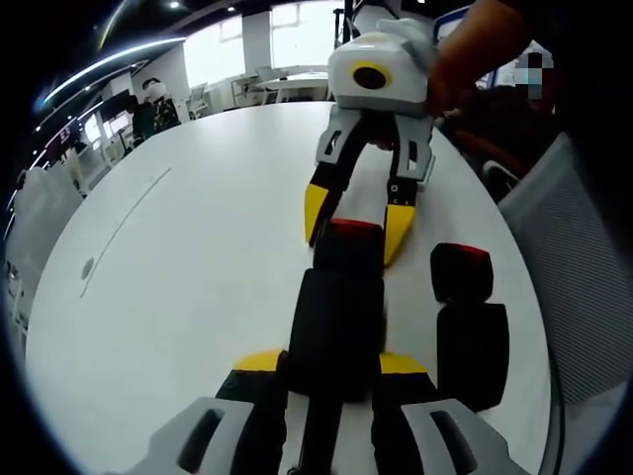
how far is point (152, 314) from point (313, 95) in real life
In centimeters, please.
~232.5 cm
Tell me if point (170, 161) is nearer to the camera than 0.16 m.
Nope
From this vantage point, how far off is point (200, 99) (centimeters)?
~266.8 cm
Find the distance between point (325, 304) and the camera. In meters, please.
~0.116 m
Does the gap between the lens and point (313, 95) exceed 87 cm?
Yep
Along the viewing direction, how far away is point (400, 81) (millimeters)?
~107 mm
